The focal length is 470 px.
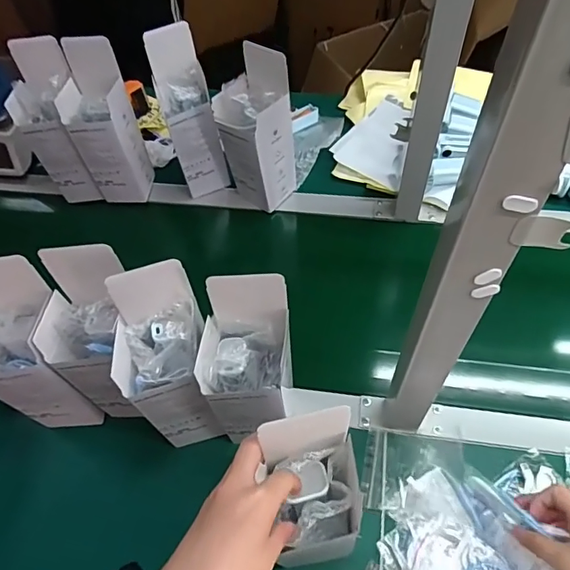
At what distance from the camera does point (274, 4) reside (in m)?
1.70

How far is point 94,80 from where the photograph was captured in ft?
2.22

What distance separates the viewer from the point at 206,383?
42.9 cm

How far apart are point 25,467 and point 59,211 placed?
1.764 ft

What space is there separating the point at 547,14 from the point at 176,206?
2.374 feet

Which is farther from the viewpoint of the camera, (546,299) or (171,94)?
(546,299)

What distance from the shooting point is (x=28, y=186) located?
828 mm

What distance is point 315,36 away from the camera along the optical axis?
184.7cm

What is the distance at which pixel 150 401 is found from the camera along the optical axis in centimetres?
44.4

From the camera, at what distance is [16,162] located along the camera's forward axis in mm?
798

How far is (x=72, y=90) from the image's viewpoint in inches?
26.68

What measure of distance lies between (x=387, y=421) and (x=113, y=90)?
22.95 inches

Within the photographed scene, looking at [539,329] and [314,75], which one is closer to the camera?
[539,329]

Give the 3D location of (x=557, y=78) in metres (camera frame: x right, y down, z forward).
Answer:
(0.112, -0.085, 0.191)

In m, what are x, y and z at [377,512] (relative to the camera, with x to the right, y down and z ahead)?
(0.100, 0.247, 0.505)

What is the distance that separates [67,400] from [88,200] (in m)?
0.40

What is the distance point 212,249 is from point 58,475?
492 mm

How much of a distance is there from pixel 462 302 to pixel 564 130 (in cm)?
14.5

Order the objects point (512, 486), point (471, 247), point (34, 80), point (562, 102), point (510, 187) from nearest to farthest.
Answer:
point (562, 102) → point (510, 187) → point (471, 247) → point (512, 486) → point (34, 80)

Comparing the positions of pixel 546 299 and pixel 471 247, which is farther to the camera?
pixel 546 299

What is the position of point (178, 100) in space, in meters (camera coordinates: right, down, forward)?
(-0.158, -0.273, 0.691)

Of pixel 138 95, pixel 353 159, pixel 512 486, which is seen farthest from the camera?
pixel 138 95

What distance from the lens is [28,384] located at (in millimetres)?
490
